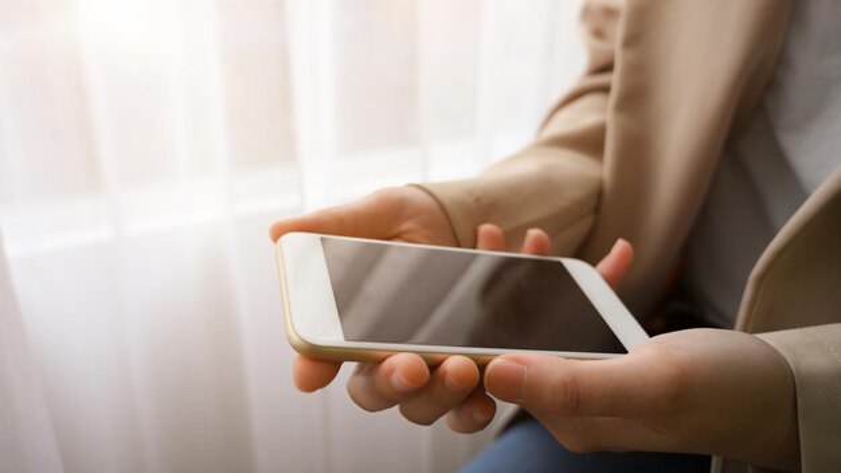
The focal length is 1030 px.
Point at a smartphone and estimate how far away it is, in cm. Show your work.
Location: (444, 303)
Opposite edges: (282, 289), (634, 319)
Apparent span = sqrt((634 - 282)**2 + (319 - 289)**2) = 353 px
True span ~ 13.0 cm
Depth = focal length * true span / apparent span = 1030 * 13.0 / 353 = 37.9 cm
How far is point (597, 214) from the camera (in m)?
0.476
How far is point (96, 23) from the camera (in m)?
0.432
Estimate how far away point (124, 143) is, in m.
0.458
